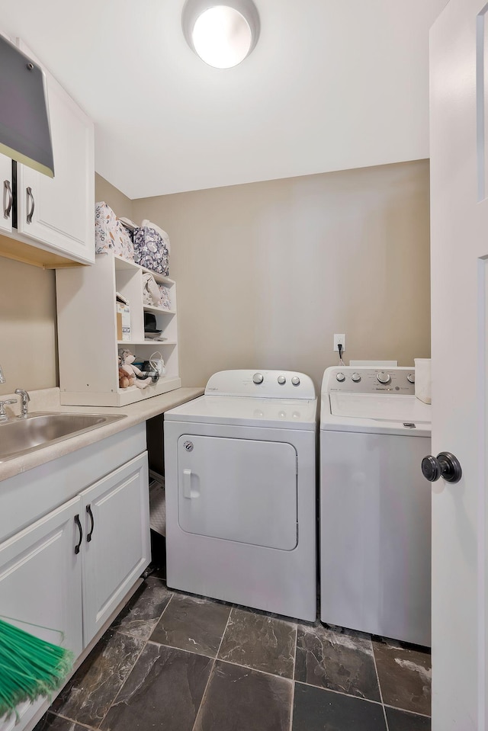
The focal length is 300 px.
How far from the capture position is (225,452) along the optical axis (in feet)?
4.61

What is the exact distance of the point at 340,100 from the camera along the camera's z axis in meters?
1.47

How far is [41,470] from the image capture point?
95cm

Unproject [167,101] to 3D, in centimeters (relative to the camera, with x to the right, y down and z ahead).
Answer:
(-37, -127, 146)

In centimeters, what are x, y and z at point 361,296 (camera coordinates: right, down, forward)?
(79, -46, 203)

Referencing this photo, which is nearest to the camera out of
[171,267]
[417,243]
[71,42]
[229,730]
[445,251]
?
[445,251]

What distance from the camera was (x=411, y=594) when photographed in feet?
3.97

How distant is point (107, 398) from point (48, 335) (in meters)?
0.49

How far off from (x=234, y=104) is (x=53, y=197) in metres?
0.96

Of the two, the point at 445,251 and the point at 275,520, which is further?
the point at 275,520

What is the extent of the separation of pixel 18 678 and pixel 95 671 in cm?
124

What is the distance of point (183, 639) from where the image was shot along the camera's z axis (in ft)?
4.24

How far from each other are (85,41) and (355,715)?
2624mm

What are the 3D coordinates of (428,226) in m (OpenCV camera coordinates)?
(1.17, -0.88, 1.93)

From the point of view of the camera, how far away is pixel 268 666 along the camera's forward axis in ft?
3.87

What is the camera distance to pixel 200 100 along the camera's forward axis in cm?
145

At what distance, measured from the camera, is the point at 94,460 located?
1.17m

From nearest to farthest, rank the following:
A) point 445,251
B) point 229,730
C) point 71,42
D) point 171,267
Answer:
point 445,251 → point 229,730 → point 71,42 → point 171,267

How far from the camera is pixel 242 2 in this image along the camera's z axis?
1036mm

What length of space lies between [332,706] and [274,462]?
32.4 inches

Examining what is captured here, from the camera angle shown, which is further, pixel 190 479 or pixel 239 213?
pixel 239 213

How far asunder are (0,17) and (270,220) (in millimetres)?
1510

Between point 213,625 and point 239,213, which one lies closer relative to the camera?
point 213,625
